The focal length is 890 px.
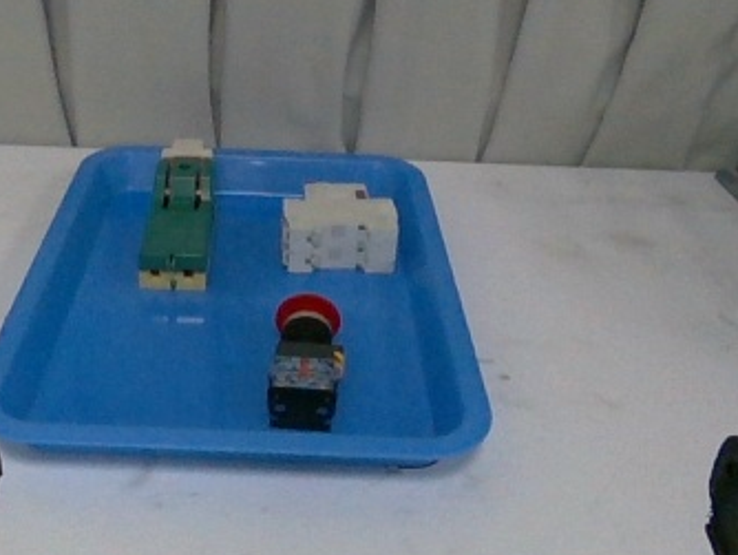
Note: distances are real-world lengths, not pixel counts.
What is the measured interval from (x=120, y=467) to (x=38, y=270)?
0.499 feet

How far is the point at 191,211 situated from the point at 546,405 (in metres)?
0.26

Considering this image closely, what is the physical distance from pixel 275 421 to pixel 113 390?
0.10 m

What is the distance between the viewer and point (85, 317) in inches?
21.23

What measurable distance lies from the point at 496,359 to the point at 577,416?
60 mm

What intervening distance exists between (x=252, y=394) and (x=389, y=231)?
158mm

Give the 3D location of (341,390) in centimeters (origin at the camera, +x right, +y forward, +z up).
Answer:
(-1.7, 50.8, -6.4)

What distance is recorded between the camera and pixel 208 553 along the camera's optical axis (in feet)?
1.33

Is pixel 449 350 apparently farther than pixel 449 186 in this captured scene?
No

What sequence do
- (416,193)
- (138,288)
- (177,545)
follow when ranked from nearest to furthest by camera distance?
(177,545) → (138,288) → (416,193)

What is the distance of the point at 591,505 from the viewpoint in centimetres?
45.8

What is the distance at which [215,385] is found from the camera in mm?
500

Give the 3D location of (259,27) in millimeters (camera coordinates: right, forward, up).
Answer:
(-84, 666, 192)

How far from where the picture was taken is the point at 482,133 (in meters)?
0.76

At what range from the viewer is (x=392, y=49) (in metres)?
0.69

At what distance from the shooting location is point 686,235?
2.294 feet

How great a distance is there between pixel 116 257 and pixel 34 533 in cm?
23.8

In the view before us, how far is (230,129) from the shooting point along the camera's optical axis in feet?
2.37

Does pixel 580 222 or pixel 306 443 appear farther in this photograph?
pixel 580 222

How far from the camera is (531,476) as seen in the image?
470 millimetres

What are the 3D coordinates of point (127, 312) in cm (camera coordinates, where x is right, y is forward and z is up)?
(-15.3, 54.6, -2.2)

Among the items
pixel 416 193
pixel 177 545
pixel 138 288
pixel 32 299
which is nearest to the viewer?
pixel 177 545

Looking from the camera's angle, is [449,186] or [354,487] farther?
[449,186]
